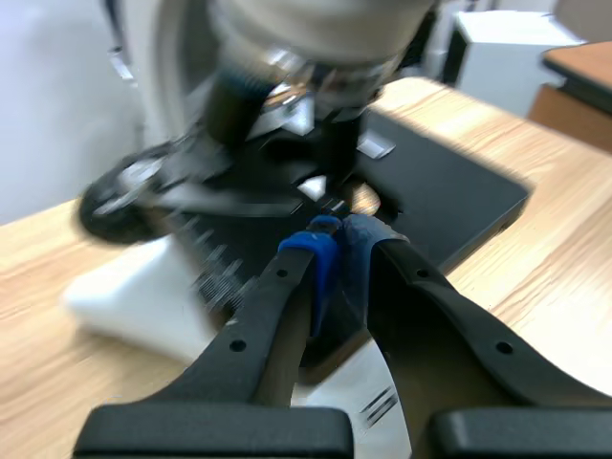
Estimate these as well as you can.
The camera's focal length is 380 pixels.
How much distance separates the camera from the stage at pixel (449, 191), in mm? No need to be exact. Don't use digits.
One hundred sixty-two millimetres
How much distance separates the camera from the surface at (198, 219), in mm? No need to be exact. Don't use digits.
One hundred forty-nine millimetres
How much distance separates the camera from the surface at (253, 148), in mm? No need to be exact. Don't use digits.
One hundred eighty-two millimetres
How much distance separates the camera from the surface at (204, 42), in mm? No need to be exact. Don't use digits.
One hundred ninety millimetres
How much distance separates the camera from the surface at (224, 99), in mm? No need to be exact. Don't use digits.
One hundred forty millimetres
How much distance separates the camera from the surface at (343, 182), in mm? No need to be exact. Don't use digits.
One hundred sixty-six millimetres
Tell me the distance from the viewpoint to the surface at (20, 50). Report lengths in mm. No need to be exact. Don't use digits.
One thousand one hundred six millimetres
